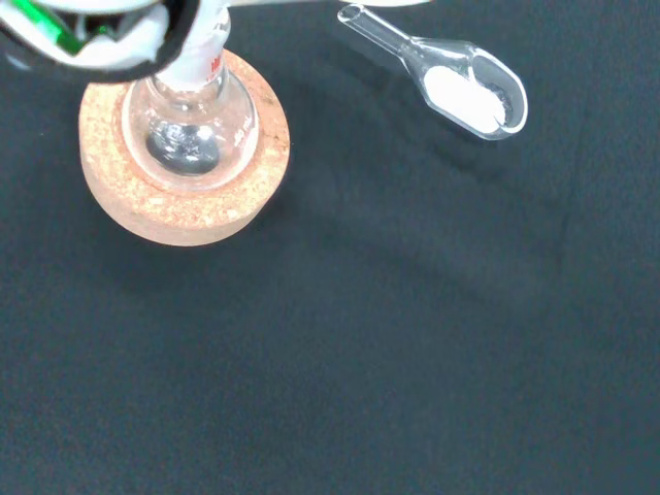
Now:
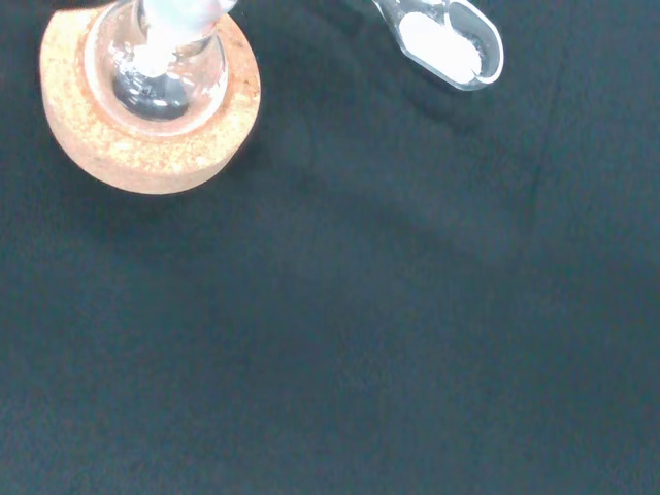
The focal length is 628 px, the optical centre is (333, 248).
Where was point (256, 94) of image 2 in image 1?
[285, 148]
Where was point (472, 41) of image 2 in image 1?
[496, 92]
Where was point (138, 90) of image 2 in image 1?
[174, 147]
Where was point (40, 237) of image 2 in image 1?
[75, 290]
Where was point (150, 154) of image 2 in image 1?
[182, 208]
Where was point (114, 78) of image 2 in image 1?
[149, 137]
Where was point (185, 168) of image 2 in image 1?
[216, 221]
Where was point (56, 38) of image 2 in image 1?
[95, 98]
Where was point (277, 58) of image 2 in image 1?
[305, 112]
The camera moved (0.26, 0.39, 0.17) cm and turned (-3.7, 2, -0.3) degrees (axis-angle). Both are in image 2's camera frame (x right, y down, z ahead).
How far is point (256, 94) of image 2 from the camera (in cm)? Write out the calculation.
Same point in image 1: (285, 148)
Lens distortion: small
With the camera's turn undone = (285, 148) rotated by (3.7, -2, 0.3) degrees = (263, 105)
Disparity in y = 105 − 94 = 11 px
Pixels from centre = 105 − 248 = -143 px
Depth = (focal length × move down − pixels from centre × move ahead) / disparity = (628 × 0.39 − (-143) × 0.17) / 11 = (244.92 − (-24.31)) / 11 = 269.23 / 11 = 24.5 cm
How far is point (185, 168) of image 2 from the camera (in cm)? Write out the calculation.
Same point in image 1: (216, 221)
Lens distortion: small
With the camera's turn undone = (216, 221) rotated by (3.7, -2, 0.3) degrees = (193, 179)
Disparity in y = 179 − 168 = 11 px
Pixels from centre = 179 − 248 = -69 px
Depth = (focal length × move down − pixels from centre × move ahead) / disparity = (628 × 0.39 − (-69) × 0.17) / 11 = (244.92 − (-11.73)) / 11 = 256.65 / 11 = 23.3 cm
